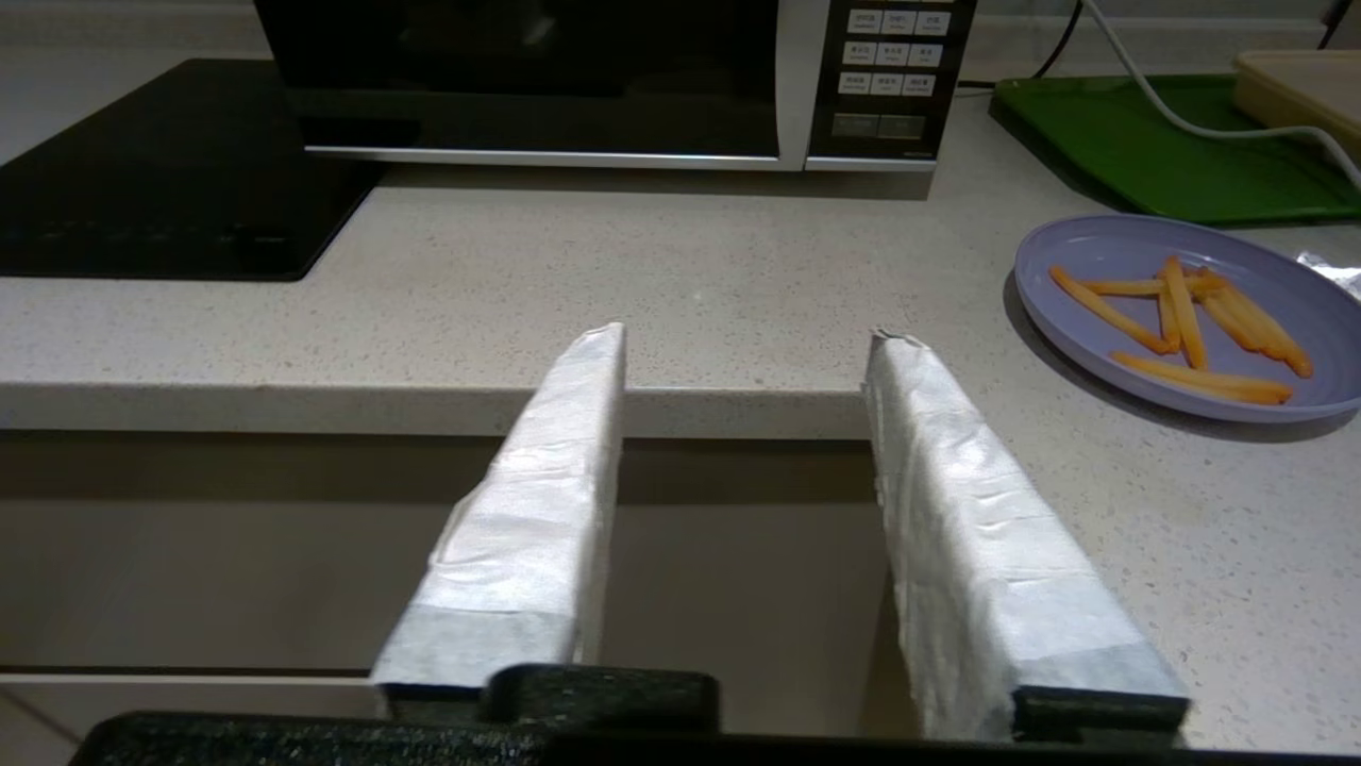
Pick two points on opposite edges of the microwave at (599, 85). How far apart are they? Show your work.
Real size ≈ 46.1 cm
Edge pixels: (285, 85), (954, 85)
Size in the image = 954 - 285 = 669 px
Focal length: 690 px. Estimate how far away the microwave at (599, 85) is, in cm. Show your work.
Distance = focal length * real size / size in the image = 690 * 46.1 / 669 = 47.5 cm
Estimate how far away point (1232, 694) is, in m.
0.25
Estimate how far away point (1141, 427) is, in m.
0.34
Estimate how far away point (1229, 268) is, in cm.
42.4
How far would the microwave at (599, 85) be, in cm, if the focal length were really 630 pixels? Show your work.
Distance = focal length * real size / size in the image = 630 * 46.1 / 669 = 43.4 cm
